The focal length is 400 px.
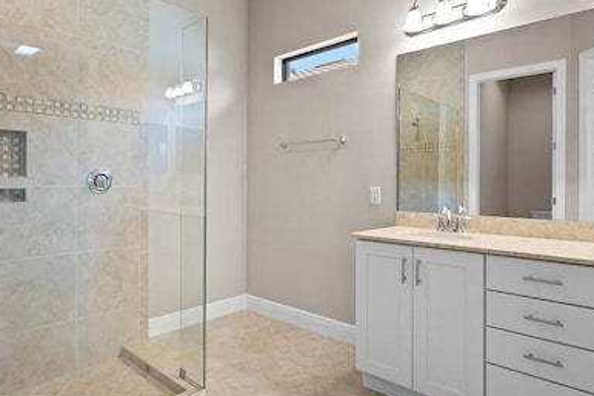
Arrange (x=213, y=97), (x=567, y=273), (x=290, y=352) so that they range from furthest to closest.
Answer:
(x=213, y=97)
(x=290, y=352)
(x=567, y=273)

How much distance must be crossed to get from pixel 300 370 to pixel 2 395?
1.55 meters

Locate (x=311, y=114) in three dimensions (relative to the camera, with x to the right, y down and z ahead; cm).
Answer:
(10, -65, 308)

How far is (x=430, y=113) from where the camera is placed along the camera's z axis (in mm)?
2473

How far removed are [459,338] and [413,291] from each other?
273 mm

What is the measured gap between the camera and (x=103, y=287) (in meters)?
2.30

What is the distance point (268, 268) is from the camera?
135 inches

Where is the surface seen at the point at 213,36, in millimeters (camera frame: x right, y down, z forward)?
(-710, -1356, 3226)

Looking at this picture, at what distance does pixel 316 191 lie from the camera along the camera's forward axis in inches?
122

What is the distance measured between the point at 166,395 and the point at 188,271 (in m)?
0.68

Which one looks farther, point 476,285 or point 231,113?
point 231,113

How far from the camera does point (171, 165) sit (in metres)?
2.42

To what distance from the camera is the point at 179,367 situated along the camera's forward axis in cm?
230

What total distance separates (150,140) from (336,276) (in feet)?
5.33

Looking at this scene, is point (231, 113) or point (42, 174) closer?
point (42, 174)

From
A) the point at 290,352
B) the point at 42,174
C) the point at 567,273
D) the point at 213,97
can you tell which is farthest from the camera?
the point at 213,97

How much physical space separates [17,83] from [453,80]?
2.36 meters

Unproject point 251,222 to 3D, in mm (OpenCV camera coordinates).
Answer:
(-418, 211, 3551)

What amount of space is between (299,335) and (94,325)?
1439mm

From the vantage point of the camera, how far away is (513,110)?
2178 millimetres

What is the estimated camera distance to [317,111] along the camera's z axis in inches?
120

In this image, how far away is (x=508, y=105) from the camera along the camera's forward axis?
86.3 inches

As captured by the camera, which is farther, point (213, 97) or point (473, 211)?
point (213, 97)
